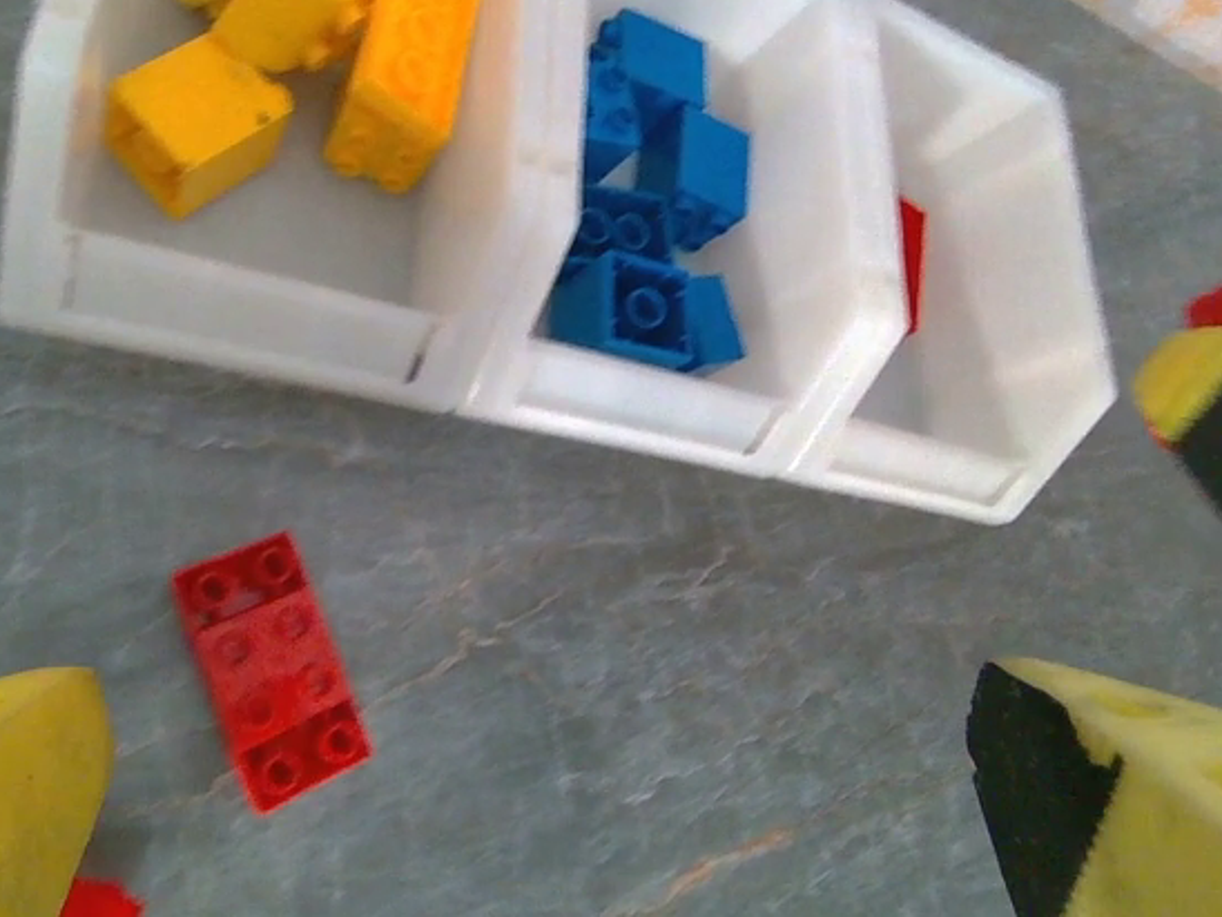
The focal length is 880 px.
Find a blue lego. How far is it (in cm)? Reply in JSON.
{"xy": [694, 163], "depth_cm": 32.2}
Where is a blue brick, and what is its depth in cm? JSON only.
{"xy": [663, 63], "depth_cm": 32.8}
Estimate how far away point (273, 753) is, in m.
0.218
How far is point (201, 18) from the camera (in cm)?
28.3
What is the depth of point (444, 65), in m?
0.267
